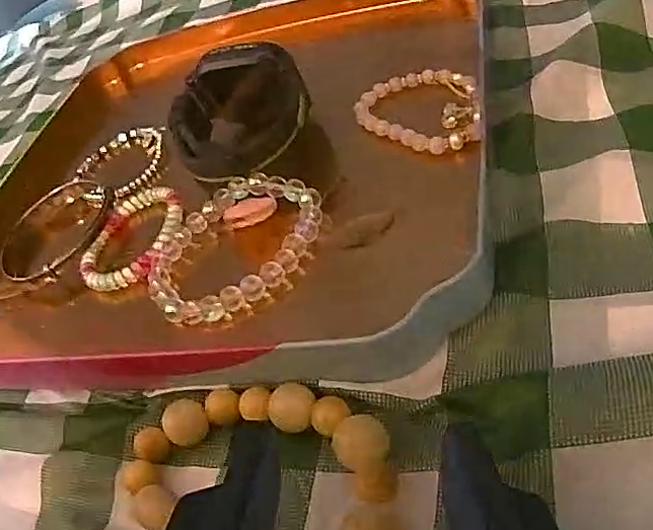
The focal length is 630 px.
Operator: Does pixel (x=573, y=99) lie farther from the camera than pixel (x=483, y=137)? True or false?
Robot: True.
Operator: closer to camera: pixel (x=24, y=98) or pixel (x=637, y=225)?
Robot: Pixel (x=637, y=225).
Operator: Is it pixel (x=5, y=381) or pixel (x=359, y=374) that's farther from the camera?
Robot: Pixel (x=5, y=381).
